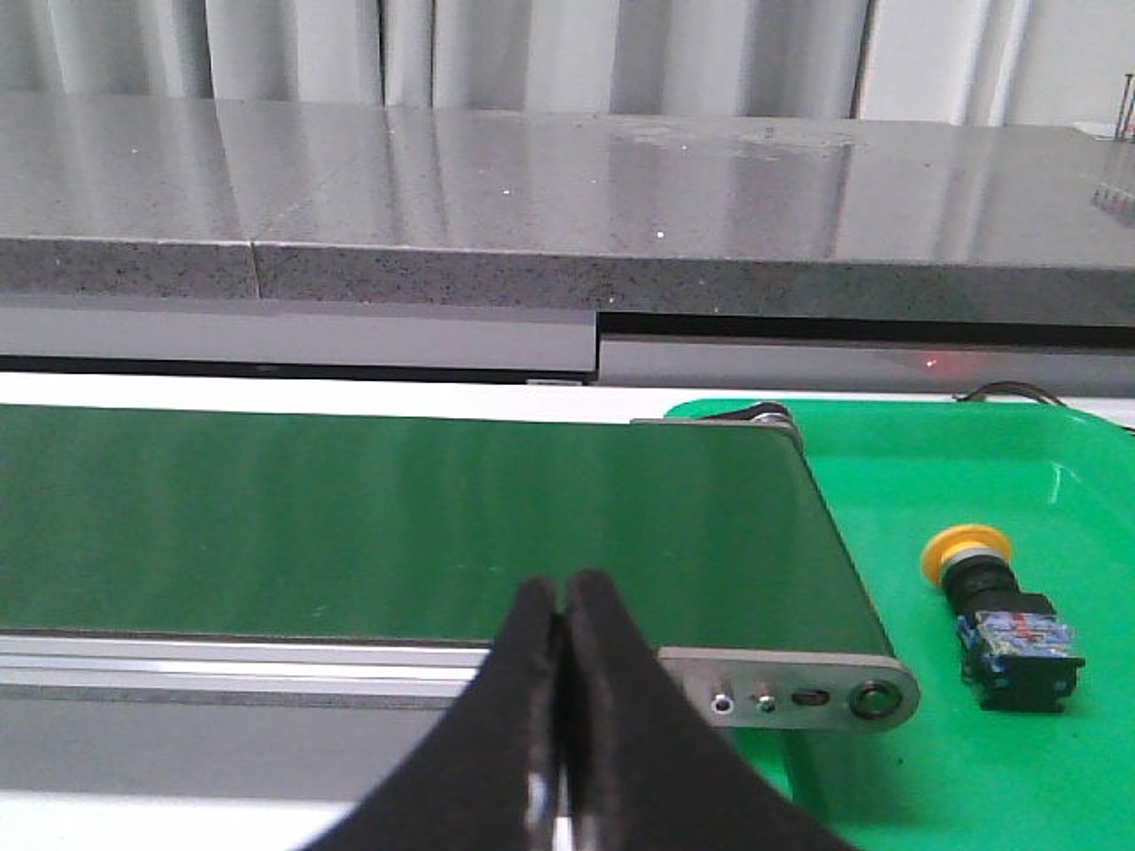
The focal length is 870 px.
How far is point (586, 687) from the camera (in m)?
0.09
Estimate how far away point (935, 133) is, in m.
1.06
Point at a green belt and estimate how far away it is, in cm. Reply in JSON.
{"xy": [410, 522], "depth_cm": 32.8}
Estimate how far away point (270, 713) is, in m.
0.32
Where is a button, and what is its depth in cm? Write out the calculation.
Position in the image: (997, 608)
Edges: (953, 527), (1045, 711)
Size in the image = sqrt((1045 - 953)^2 + (711 - 527)^2) = 206 px
Actual size ≈ 8.2 cm
Depth = focal length * actual size / size in the image = 870 * 8.2 / 206 = 34.6 cm
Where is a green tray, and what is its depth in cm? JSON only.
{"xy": [994, 481], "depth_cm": 49.8}
